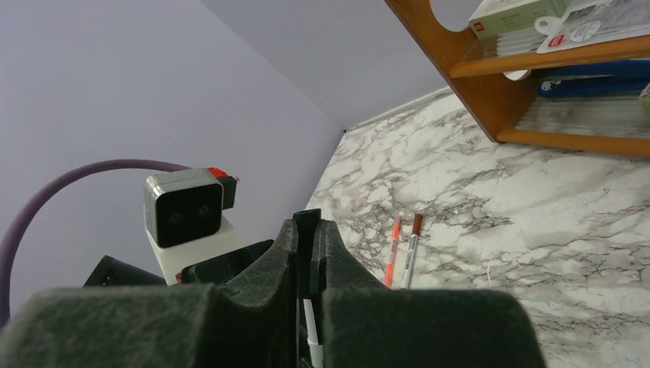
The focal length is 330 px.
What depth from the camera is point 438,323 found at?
0.103ft

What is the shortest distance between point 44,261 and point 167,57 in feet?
1.61

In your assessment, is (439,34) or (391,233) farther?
(391,233)

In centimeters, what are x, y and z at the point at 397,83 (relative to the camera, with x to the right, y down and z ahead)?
(17.1, -25.2, 81.2)

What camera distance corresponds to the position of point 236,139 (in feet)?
2.77

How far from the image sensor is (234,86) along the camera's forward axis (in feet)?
2.83

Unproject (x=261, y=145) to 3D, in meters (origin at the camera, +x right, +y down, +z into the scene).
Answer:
(-0.175, -0.109, 0.886)

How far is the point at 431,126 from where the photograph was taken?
69.6cm

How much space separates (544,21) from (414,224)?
0.32 metres

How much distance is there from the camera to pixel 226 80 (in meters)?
0.85

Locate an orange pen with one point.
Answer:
(392,255)

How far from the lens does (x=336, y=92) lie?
3.046ft

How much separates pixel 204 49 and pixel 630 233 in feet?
2.89

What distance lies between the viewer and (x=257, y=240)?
0.84 m

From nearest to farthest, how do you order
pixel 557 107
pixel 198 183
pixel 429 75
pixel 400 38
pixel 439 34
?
pixel 198 183 < pixel 439 34 < pixel 557 107 < pixel 400 38 < pixel 429 75

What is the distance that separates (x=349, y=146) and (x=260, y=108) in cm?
26.0

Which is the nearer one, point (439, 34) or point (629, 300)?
point (629, 300)

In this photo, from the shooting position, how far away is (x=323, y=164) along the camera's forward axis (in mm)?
1002

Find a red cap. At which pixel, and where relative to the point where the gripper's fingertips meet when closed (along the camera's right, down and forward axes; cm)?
[416,222], offset (15.3, 4.1, 39.5)
